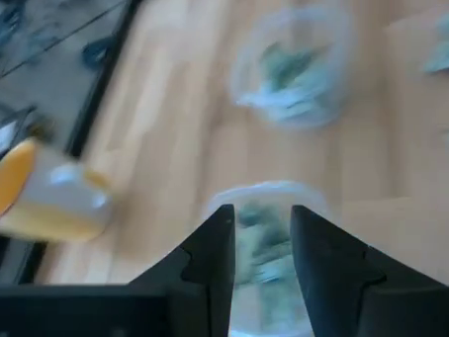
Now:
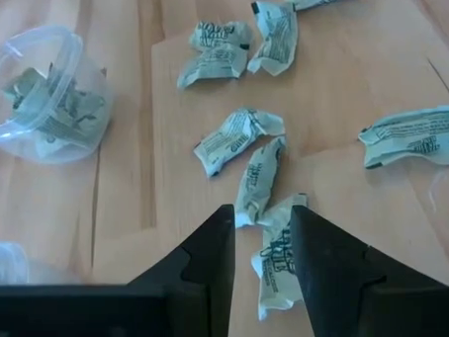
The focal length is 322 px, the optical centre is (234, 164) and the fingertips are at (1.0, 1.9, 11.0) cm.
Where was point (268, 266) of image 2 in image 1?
out of view
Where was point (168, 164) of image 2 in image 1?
[419, 142]
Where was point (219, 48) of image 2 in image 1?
out of view
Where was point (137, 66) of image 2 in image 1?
[372, 43]
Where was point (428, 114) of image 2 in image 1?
out of view
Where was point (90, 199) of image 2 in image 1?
[331, 163]
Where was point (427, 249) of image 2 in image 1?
out of view
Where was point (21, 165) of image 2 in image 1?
[251, 124]
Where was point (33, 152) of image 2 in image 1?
[266, 114]
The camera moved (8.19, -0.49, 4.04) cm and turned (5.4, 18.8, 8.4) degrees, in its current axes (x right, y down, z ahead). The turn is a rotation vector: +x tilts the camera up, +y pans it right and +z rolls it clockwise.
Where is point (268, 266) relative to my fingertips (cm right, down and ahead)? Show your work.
Same point in image 1: out of view, so can't triangulate
Estimated depth: about 13.8 cm
Right of the camera = (x - centre x) * depth / focal length = (268 - 234) * 13.8 / 322 = 1.5 cm
Down from the camera = (y - centre y) * depth / focal length = (266 - 164) * 13.8 / 322 = 4.4 cm
From the fingertips = (right, down, depth) - fingertips = (1.5, 4.4, 13.8) - (1.0, 1.9, 11.0) = (0.5, 2.5, 2.8) cm
Would the fingertips close on that exact spot? no
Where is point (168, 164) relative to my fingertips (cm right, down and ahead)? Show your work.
Same point in image 1: (419, 142)
Lens distortion: small
With the camera's turn undone = (419, 142) rotated by (-5.4, -18.8, -8.4) degrees = (294, 157)
Parallax in x = 294 - 168 = 126 px
Pixels from centre = 294 - 234 = 60 px
Depth = (focal length * move right - pixels from centre * move ahead) / parallax = (322 * 8.19 - 60 * 4.04) / 126 = (2637.18 - 242.4) / 126 = 2394.78 / 126 = 19.0 cm
Right of the camera = (x - centre x) * depth / focal length = (168 - 234) * 19.0 / 322 = -3.9 cm
Down from the camera = (y - centre y) * depth / focal length = (164 - 164) * 19.0 / 322 = 0.0 cm
From the fingertips = (right, down, depth) - fingertips = (-3.9, 0.0, 19.0) - (1.0, 1.9, 11.0) = (-4.9, -1.9, 8.0) cm
Would the fingertips close on that exact spot? no
